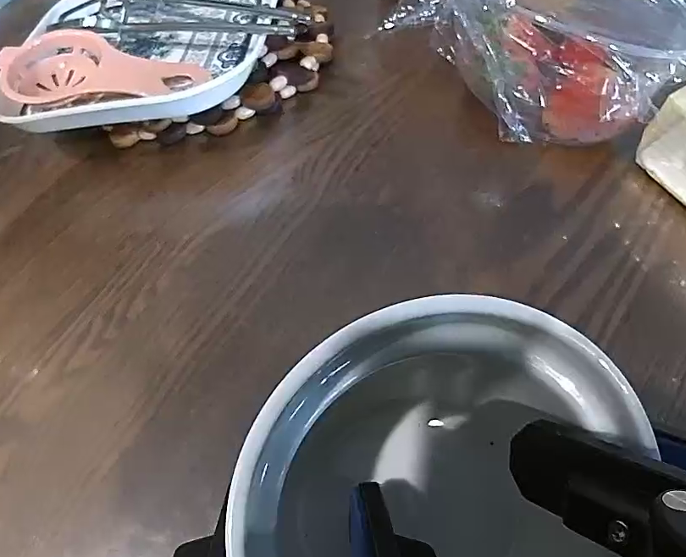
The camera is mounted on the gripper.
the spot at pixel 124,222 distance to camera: 224 millimeters
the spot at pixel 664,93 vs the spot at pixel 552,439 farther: the spot at pixel 664,93
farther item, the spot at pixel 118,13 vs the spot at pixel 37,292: the spot at pixel 118,13
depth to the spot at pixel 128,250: 215 millimeters
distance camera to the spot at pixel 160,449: 167 millimeters
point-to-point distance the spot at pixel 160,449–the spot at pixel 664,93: 275 millimeters
